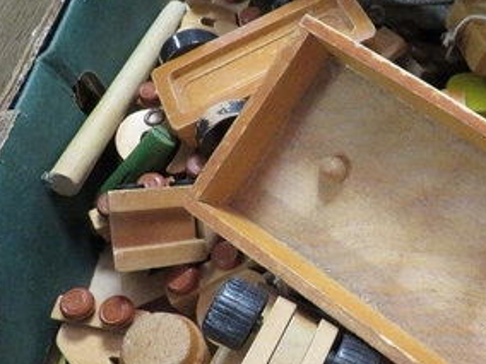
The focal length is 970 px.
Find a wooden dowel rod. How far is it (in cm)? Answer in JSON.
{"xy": [113, 106], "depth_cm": 72.0}
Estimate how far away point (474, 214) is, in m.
0.609
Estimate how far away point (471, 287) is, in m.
0.608
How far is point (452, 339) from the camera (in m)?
0.600
